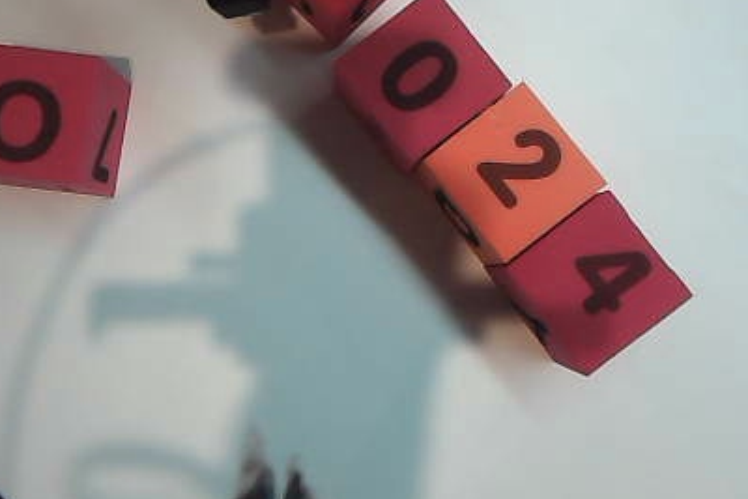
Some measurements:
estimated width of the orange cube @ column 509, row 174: 5.4 cm
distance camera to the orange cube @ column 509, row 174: 32.4 cm
